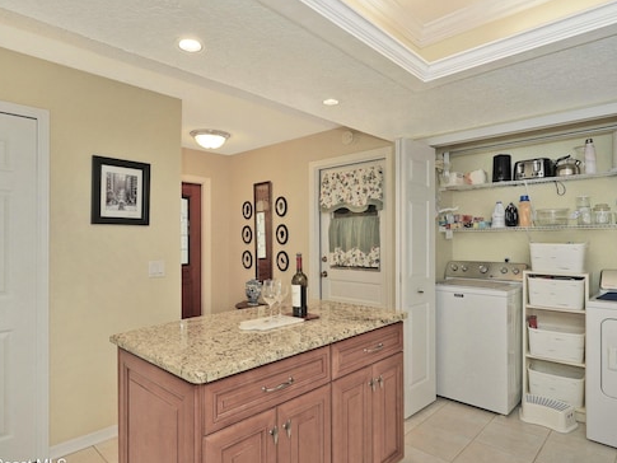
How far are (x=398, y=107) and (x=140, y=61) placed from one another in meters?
1.59

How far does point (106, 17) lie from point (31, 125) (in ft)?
4.20

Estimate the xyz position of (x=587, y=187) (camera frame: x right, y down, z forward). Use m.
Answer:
(2.14, -0.34, 3.11)

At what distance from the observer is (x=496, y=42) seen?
1.85 m

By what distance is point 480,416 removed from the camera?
3131 mm

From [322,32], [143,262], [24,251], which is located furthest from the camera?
[143,262]

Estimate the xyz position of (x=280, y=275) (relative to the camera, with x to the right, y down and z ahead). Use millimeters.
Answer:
(-332, 510, 4714)

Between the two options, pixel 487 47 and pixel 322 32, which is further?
pixel 487 47

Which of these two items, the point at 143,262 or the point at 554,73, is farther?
the point at 143,262

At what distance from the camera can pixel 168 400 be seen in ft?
4.85

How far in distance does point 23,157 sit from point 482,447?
11.2ft

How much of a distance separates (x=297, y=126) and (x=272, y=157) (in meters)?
0.82

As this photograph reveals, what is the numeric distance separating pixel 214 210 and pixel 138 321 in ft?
8.10

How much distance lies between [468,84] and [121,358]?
88.1 inches

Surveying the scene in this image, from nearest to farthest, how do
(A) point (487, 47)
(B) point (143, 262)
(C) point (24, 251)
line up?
(A) point (487, 47), (C) point (24, 251), (B) point (143, 262)

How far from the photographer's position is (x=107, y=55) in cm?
223

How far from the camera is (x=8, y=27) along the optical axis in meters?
2.02

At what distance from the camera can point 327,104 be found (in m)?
2.50

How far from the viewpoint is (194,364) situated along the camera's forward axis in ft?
4.56

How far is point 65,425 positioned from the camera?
8.31 ft

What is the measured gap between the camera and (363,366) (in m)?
2.04

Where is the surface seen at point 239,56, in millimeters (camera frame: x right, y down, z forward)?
(-321, -815, 1829)

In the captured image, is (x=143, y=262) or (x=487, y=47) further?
(x=143, y=262)
